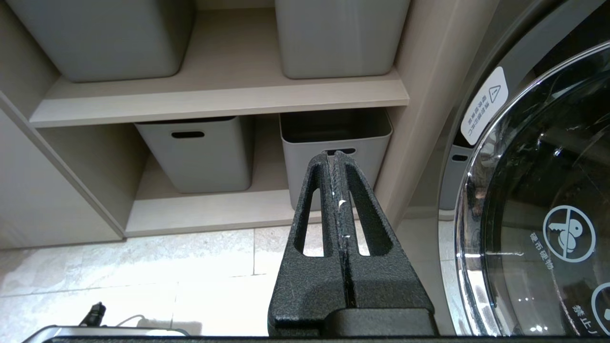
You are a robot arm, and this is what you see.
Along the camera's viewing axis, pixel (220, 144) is 76.4 cm out.
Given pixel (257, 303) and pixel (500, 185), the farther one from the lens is pixel (257, 303).
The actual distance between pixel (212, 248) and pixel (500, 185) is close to 72.2 cm.
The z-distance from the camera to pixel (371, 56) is 57.9 cm.
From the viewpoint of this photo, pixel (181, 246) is 86.6 cm away.
